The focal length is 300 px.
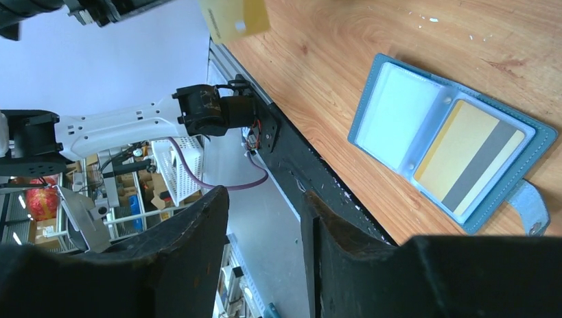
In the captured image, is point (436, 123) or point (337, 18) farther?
point (337, 18)

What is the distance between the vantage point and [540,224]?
0.607 feet

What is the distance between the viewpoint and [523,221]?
8.12 inches

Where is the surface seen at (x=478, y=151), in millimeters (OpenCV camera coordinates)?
(155, -6, 232)

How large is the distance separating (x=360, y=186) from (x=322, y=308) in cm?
31.0

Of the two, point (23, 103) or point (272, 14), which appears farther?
point (23, 103)

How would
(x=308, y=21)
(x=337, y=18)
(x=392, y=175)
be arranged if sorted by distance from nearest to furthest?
1. (x=392, y=175)
2. (x=337, y=18)
3. (x=308, y=21)

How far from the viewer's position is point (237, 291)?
2.804ft

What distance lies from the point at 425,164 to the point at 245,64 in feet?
1.460

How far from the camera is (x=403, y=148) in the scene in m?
0.286

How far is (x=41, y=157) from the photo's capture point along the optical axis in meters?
0.430

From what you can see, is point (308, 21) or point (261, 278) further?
point (261, 278)

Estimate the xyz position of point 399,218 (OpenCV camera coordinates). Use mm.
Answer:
(129, 65, 322)

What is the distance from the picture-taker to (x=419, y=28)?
0.270 metres

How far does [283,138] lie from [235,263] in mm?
510

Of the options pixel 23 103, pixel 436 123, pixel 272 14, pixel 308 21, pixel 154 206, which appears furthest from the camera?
pixel 154 206

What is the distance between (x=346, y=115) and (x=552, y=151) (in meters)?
0.204

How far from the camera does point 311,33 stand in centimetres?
40.6

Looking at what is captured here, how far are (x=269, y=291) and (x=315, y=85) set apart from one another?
488 millimetres

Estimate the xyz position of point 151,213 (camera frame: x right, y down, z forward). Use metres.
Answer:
(-1.836, 0.776, 4.139)

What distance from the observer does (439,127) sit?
0.844 feet

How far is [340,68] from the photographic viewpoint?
0.368 metres

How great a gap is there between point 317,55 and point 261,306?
59.1 cm
